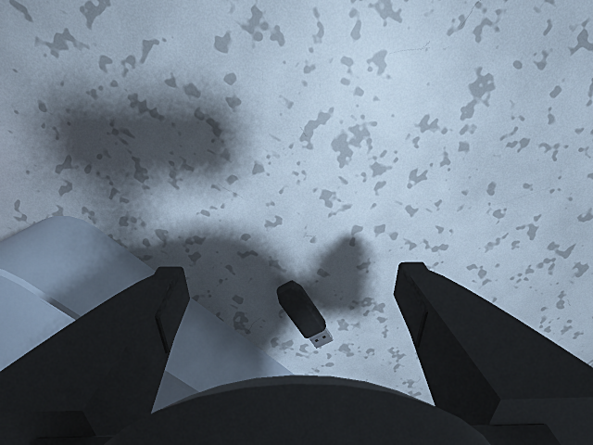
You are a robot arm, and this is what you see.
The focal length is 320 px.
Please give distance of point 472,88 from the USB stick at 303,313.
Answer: Roughly 14.4 cm in a straight line.
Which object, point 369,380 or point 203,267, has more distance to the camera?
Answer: That's point 369,380.
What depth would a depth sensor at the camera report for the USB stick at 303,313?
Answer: Its depth is about 18.3 cm.
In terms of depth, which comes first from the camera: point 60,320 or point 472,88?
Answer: Point 472,88 is in front.
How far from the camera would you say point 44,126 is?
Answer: 15.0 cm or so.
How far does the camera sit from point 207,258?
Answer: About 17.9 cm from the camera.
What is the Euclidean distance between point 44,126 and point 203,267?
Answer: Estimated: 10.2 cm.
